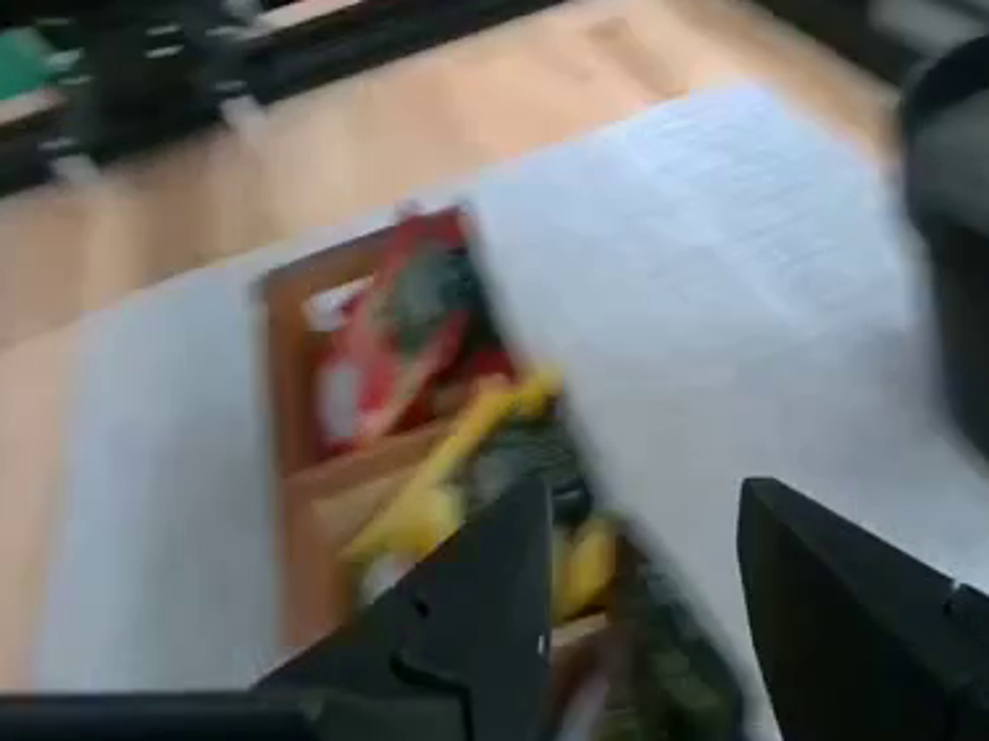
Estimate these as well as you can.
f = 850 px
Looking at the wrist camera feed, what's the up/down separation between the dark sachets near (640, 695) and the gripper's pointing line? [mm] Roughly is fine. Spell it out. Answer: Fifty millimetres down
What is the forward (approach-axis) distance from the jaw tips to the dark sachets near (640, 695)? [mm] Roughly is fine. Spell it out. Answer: Twenty-one millimetres
